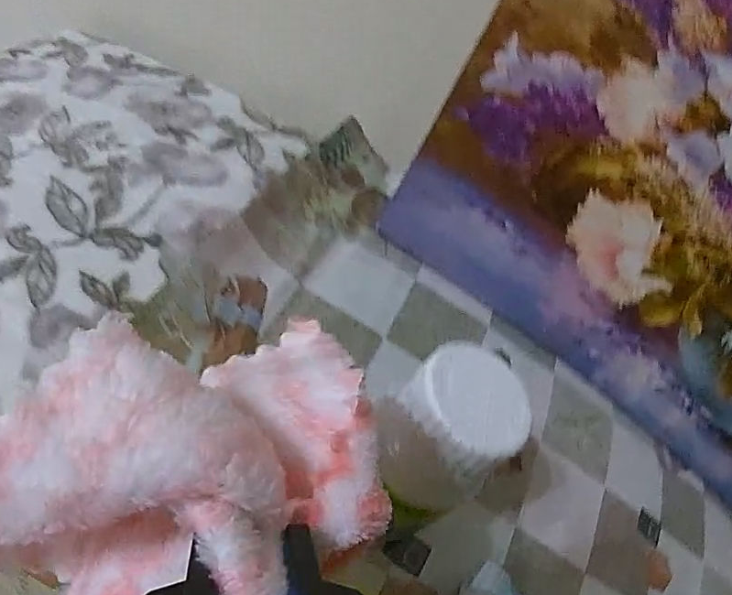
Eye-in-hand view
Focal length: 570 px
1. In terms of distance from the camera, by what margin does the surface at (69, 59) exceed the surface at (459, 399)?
around 9.1 inches
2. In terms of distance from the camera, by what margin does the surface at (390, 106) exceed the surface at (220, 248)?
around 5.4 inches
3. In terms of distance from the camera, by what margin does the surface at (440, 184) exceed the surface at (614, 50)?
around 2.9 inches
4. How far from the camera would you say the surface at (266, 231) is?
around 13.7 inches
